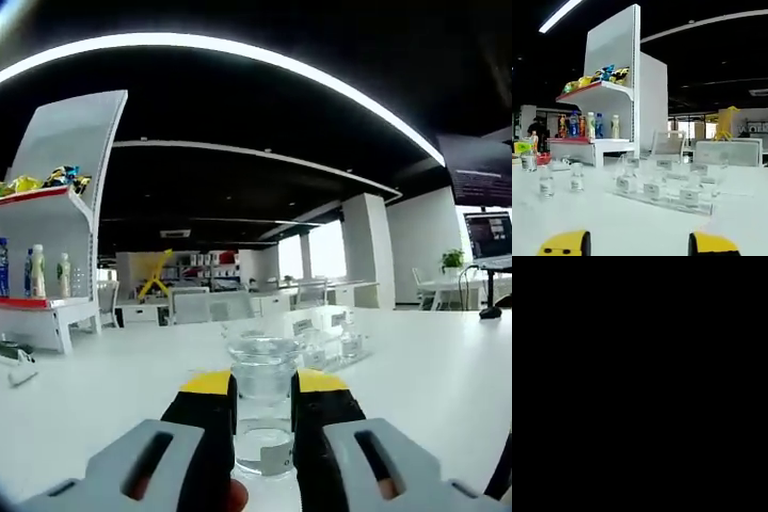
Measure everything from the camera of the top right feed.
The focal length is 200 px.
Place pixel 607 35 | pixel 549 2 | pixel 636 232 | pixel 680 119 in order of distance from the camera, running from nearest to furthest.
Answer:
1. pixel 636 232
2. pixel 607 35
3. pixel 549 2
4. pixel 680 119

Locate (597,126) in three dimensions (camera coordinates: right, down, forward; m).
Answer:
(-0.346, -0.017, 1.568)

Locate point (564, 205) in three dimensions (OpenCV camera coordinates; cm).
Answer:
(-19.9, 20.0, 45.4)

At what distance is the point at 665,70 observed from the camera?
13.230 feet

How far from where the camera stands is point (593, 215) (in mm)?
403

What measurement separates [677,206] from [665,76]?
12.635 ft

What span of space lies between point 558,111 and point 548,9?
3.789 metres

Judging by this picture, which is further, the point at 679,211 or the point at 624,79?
the point at 624,79

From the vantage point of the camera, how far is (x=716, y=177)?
442 millimetres

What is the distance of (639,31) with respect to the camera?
148.8 cm

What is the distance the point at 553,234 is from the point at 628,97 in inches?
46.80

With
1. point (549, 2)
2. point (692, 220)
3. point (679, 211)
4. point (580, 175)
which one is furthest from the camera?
point (549, 2)

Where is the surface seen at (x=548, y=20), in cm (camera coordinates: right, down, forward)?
(-126.6, -152.1, 221.7)

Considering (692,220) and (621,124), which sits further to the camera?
(621,124)

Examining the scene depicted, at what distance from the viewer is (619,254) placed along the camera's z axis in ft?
0.820

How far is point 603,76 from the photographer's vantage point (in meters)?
1.291

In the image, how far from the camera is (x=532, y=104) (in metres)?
5.441

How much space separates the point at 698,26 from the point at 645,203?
3224 mm

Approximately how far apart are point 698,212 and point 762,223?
0.512 feet

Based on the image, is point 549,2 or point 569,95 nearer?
point 569,95

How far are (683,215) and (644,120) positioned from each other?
308.0 cm

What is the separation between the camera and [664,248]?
269 mm

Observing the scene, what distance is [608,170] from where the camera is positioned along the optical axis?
1.039m
